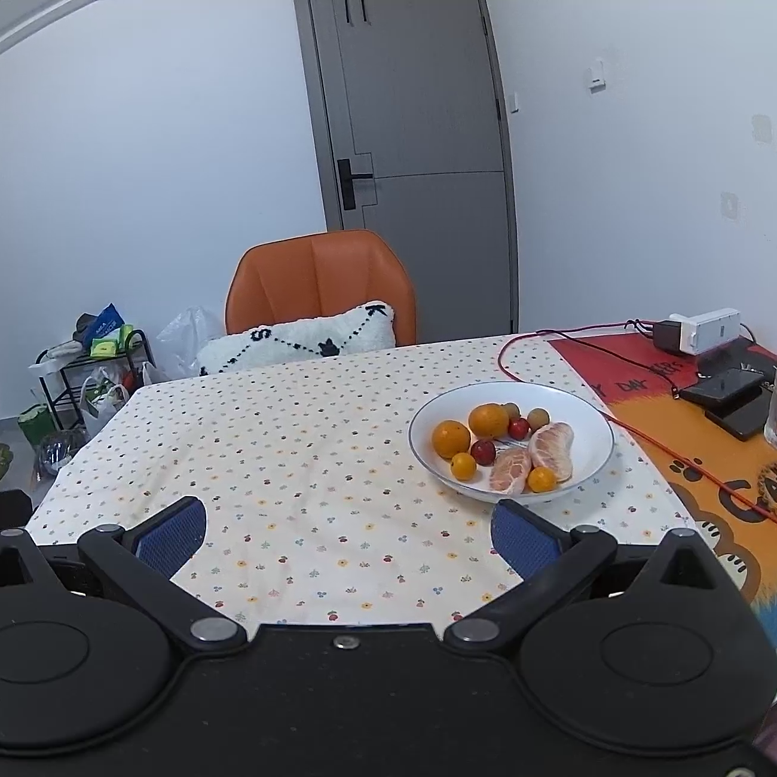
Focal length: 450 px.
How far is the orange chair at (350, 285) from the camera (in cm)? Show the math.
Real size ≈ 45.6 cm
Edges: (233, 277), (414, 290)
Size in pixels = sqrt((414 - 233)^2 + (290 - 277)^2) = 181 px
Depth = focal length * real size / size in pixels = 450 * 45.6 / 181 = 113.4 cm
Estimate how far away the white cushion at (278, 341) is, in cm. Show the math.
Real size ≈ 47.3 cm
Edges: (197, 355), (392, 323)
Size in pixels = sqrt((392 - 197)^2 + (355 - 323)^2) = 198 px
Depth = focal length * real size / size in pixels = 450 * 47.3 / 198 = 107.5 cm
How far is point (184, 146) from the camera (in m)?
1.730
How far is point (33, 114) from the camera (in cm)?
154.4
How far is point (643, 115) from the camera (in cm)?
78.4
